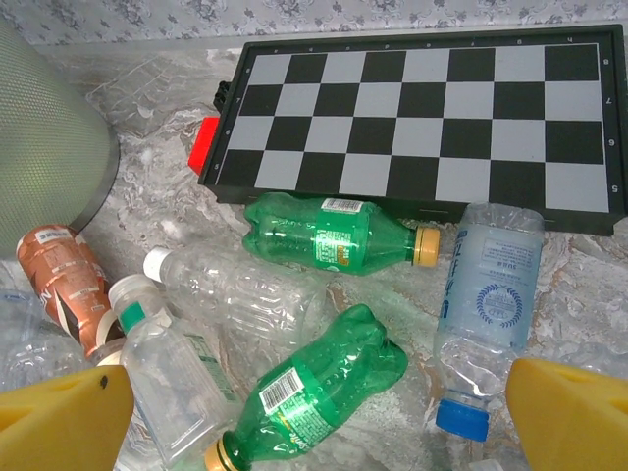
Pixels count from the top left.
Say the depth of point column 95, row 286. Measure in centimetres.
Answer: 35.5 centimetres, roughly.
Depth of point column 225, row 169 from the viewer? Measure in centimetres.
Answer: The camera is 36.6 centimetres from point column 225, row 169.
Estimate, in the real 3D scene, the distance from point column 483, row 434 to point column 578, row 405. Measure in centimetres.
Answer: roughly 20.8 centimetres
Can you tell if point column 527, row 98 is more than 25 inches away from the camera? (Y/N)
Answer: N
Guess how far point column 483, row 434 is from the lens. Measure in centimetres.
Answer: Somewhere near 24.4 centimetres.
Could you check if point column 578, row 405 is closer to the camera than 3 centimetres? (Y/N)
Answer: N
